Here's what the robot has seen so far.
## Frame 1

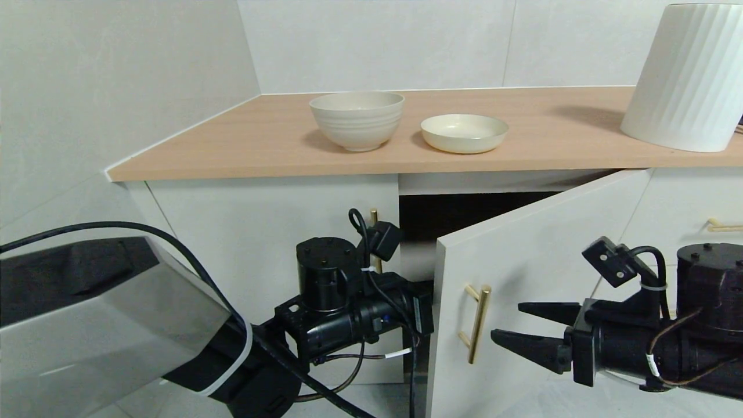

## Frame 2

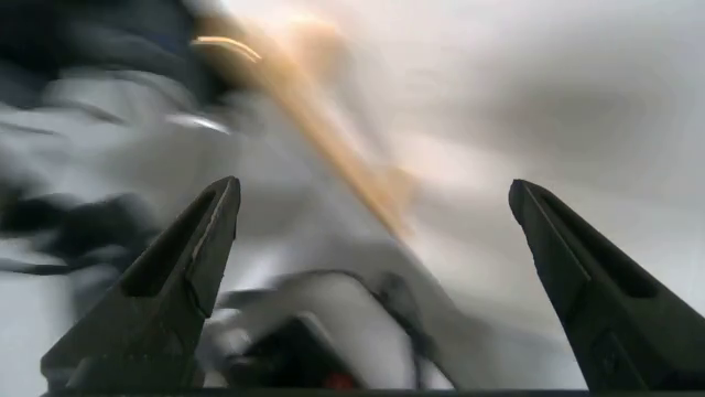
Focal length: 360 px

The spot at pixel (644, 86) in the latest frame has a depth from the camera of 7.9 in.
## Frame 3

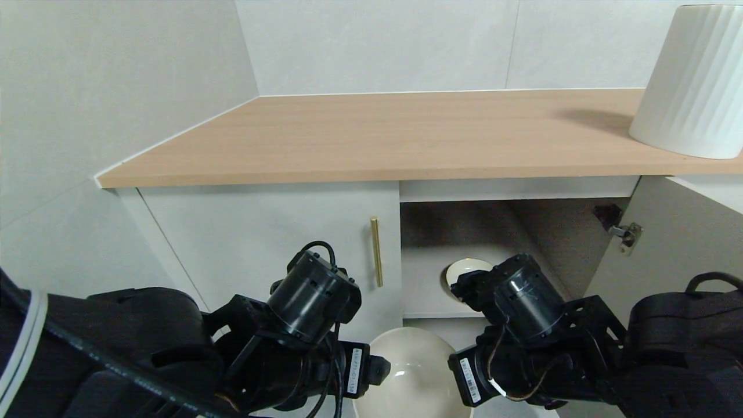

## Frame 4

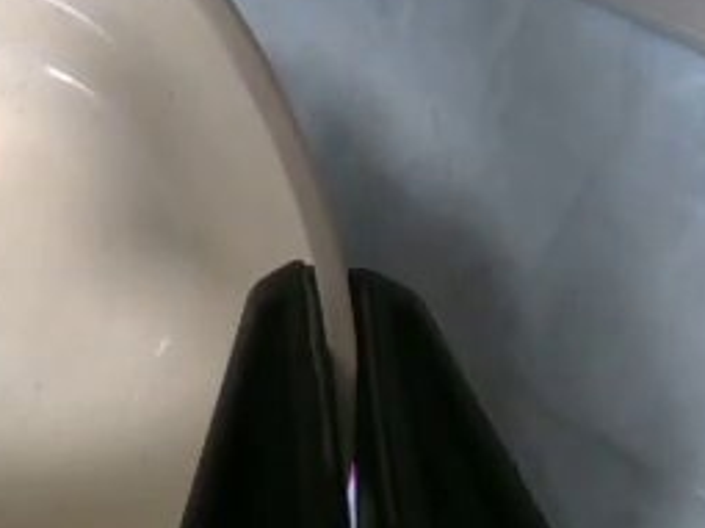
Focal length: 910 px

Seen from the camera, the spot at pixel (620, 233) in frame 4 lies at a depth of 25.4 in.
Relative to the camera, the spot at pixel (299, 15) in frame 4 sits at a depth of 27.2 in.
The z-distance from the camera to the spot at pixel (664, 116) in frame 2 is 8.1 in.
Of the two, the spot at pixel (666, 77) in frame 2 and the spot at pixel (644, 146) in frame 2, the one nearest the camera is the spot at pixel (666, 77) in frame 2.
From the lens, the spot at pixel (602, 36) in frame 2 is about 7.8 in away.
